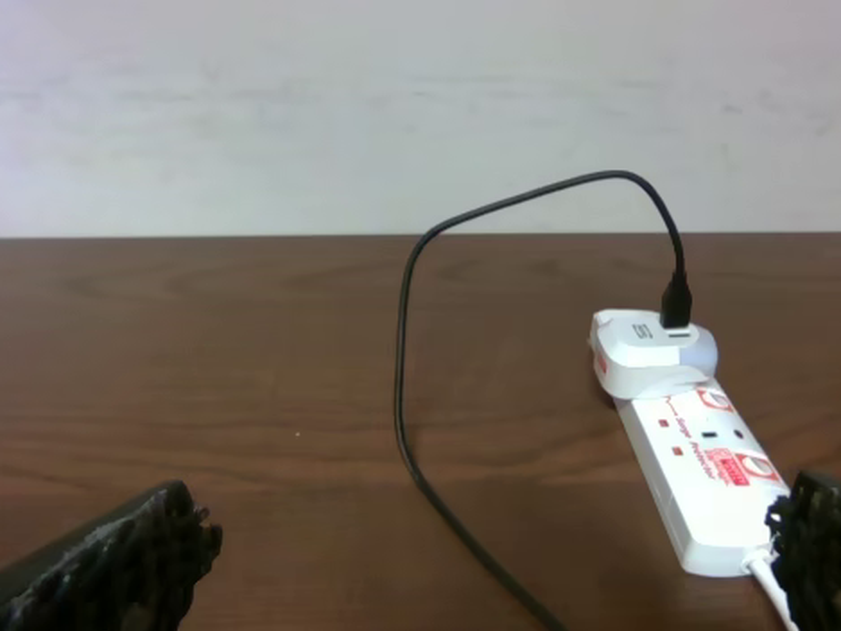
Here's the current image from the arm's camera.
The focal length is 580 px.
Input: What is the remaining forward travel for the fingers to reach the socket at x=698, y=468 in cm? No need to be exact.
Output: 16 cm
Input: left/right distance from the fingertips to the socket at x=698, y=468
(in cm) No need to be exact.
Output: right: 11 cm
